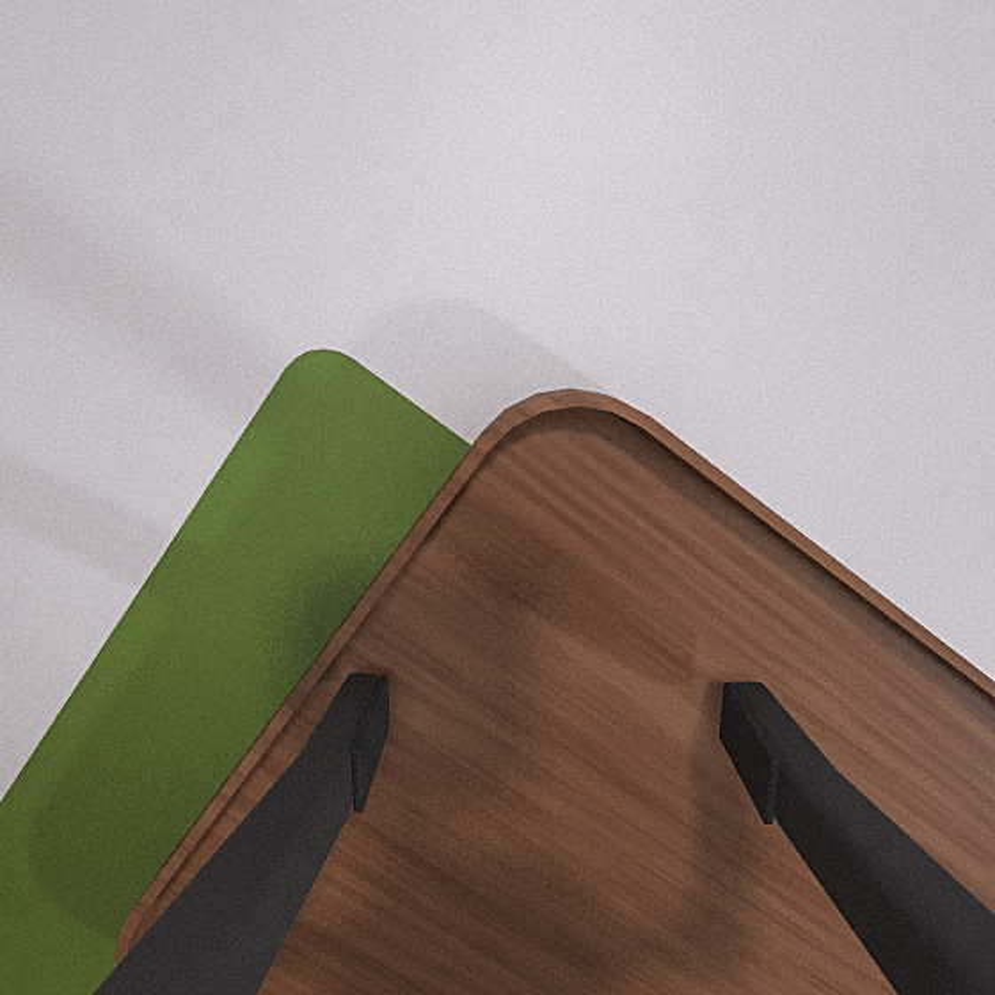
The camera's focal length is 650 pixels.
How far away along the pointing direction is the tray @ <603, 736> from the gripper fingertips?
0.7 centimeters
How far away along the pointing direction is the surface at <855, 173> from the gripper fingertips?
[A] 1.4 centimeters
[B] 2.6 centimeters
A
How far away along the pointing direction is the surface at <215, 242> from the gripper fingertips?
1.2 centimeters
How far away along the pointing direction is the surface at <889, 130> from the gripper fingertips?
1.4 centimeters
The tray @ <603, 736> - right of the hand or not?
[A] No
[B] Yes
B
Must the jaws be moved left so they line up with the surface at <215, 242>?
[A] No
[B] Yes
B
